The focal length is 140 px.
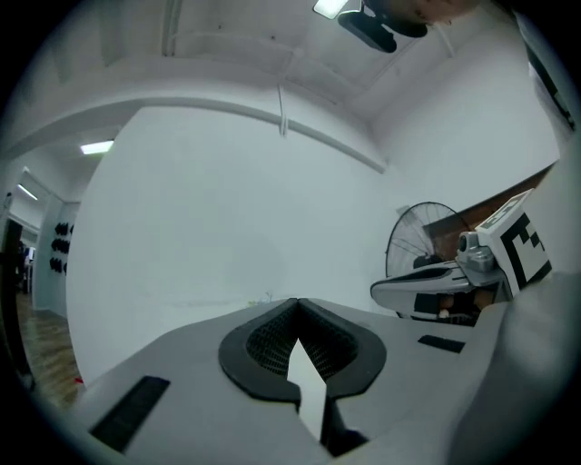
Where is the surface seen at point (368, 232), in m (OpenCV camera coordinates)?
(0.511, 0.012, 0.876)

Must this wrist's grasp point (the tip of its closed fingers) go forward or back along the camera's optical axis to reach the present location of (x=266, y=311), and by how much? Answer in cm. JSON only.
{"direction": "back", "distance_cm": 2.4}

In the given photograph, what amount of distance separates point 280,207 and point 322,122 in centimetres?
102.1

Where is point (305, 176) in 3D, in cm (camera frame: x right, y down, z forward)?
(7.0, -32.3, 77.8)

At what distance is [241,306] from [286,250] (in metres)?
0.283

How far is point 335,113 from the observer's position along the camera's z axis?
4.198 ft

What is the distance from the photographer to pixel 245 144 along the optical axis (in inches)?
26.10

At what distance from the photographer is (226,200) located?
0.530 metres

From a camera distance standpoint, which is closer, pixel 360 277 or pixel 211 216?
pixel 211 216

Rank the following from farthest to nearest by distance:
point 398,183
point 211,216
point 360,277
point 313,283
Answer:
point 398,183 → point 360,277 → point 313,283 → point 211,216

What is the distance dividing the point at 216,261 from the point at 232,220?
170mm

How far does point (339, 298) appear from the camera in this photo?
617 millimetres

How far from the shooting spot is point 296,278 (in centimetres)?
55.7

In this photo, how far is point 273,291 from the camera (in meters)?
0.500

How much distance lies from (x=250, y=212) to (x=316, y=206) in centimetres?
35.7

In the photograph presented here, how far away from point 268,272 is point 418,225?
865 millimetres

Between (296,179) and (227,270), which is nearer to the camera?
(227,270)

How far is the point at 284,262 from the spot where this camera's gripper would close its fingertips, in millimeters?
457

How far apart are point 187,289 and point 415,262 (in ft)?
3.818

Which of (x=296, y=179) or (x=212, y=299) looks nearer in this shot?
(x=212, y=299)

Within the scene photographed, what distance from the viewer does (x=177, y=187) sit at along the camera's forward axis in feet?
1.472

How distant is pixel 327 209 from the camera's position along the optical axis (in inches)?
30.18

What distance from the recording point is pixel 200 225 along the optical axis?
0.455 metres

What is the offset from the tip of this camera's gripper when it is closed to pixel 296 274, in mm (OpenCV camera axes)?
(3, 130, 452)

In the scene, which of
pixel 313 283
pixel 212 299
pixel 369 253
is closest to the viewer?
pixel 212 299

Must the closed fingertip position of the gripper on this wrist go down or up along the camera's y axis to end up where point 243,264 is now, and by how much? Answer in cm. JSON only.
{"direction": "down", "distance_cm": 7.1}

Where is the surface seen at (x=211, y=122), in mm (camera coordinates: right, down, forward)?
(-484, -647, 615)
